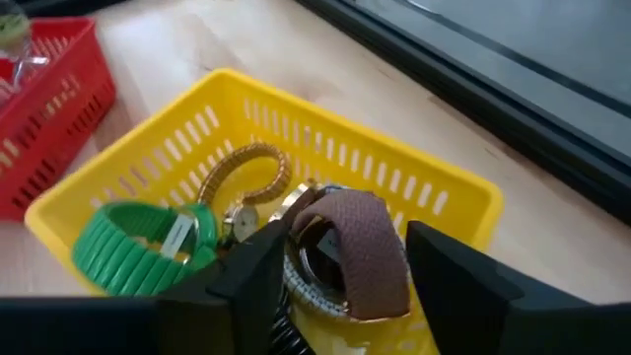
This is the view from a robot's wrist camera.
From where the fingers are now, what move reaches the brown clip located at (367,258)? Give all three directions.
right 0.6 cm / down 0.4 cm / back 0.9 cm

